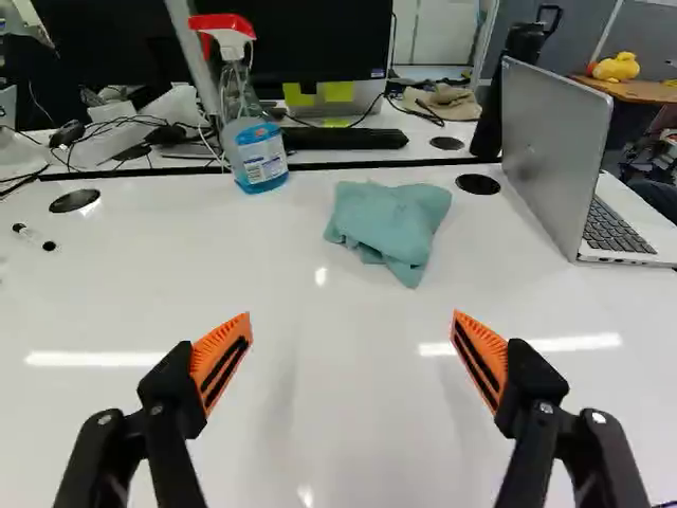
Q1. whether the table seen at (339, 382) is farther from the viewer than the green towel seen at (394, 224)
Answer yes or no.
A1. No

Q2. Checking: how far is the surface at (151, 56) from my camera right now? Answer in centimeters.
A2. 47.4 centimeters

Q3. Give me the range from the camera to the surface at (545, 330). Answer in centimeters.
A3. 28.8 centimeters

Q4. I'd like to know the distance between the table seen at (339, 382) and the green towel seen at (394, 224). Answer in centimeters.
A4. 21.5 centimeters

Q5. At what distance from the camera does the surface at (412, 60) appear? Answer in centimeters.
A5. 458.7 centimeters

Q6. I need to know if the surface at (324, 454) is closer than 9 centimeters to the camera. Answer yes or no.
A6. No

